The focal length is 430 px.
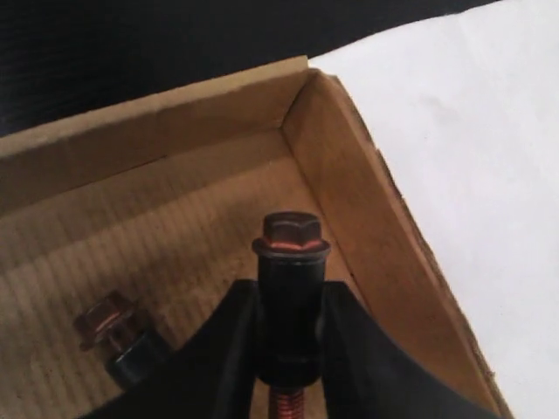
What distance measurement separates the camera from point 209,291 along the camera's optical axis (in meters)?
0.159

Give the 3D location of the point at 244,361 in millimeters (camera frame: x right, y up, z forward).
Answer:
(-7, -36, 90)

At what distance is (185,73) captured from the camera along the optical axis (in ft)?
0.590

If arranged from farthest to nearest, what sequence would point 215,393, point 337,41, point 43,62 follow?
point 337,41, point 43,62, point 215,393

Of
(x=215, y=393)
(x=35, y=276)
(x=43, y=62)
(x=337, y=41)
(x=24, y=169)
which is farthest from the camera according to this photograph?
(x=337, y=41)

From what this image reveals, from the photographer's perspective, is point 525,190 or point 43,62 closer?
point 43,62

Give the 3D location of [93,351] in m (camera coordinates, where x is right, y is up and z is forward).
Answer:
(-0.060, -0.052, 0.140)

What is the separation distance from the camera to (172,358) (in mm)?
78

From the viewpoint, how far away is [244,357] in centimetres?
8.9

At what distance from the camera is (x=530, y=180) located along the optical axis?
23.6 centimetres

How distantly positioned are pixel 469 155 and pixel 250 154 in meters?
0.120

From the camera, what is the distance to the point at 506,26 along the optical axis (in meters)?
0.260

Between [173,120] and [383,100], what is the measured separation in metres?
0.115

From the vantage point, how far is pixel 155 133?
0.140m

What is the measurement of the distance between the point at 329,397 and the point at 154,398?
51 millimetres

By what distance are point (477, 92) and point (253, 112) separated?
14.2cm

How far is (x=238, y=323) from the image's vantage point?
90 millimetres

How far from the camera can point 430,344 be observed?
0.156 meters

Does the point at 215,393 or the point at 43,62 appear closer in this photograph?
the point at 215,393

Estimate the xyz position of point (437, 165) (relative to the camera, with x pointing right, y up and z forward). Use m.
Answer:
(0.078, 0.013, 0.215)

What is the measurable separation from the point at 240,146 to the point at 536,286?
165 millimetres

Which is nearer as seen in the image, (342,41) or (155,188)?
(155,188)

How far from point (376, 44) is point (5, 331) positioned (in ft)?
0.644
